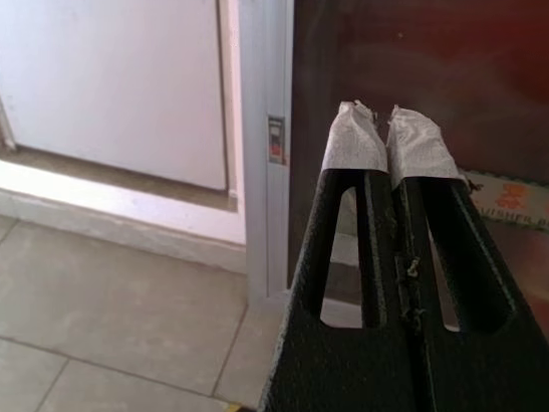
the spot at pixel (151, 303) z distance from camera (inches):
54.6
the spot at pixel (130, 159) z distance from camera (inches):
53.7
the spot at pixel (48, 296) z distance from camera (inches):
55.2
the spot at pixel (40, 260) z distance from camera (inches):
57.6
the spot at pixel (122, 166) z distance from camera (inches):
54.6
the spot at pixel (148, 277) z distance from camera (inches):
56.4
